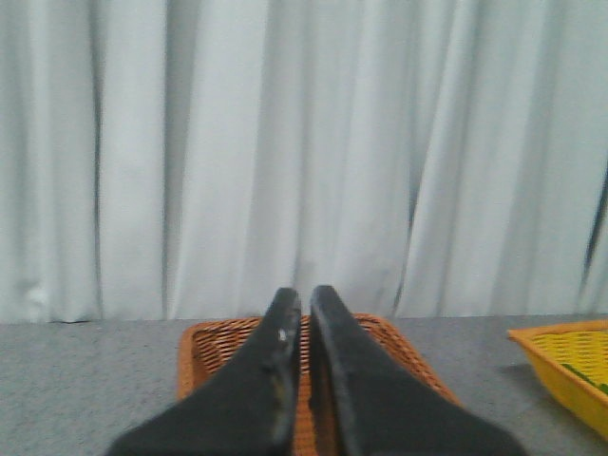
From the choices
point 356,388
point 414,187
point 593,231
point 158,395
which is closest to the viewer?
point 356,388

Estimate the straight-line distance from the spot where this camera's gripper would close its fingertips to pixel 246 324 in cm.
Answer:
43.0

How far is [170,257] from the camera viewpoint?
25.50 inches

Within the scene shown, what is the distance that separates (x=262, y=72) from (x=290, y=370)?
1.817 ft

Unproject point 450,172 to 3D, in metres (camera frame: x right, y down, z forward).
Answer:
(0.214, -0.054, 0.689)

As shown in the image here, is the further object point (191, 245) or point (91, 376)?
point (191, 245)

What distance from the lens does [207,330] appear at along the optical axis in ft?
1.68

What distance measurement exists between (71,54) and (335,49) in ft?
1.07

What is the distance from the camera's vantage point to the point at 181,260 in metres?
0.65

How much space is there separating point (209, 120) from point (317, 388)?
546 mm

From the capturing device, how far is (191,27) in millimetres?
587

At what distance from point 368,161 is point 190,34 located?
0.28 metres

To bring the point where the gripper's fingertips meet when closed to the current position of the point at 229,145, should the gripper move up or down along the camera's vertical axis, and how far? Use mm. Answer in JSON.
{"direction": "up", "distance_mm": 116}

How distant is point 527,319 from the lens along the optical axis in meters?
0.78

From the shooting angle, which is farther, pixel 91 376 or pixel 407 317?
pixel 407 317

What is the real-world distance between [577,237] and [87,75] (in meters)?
0.77

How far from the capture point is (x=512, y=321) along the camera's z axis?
768mm

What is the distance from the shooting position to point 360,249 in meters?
0.67

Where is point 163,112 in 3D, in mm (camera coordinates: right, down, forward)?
(-175, -120, 584)

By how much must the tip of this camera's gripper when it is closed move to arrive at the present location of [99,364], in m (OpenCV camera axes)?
(-0.238, 0.147, 0.432)

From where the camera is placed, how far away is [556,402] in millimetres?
545

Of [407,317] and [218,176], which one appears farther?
[407,317]

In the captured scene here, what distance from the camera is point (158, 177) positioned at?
602mm

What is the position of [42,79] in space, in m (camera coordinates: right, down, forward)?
(-0.300, -0.148, 0.541)

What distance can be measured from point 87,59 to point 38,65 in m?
0.05

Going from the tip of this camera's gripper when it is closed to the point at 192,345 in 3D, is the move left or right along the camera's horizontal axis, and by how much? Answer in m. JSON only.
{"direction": "left", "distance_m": 0.115}

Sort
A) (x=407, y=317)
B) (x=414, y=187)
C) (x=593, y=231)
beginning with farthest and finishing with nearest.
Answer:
(x=593, y=231)
(x=407, y=317)
(x=414, y=187)
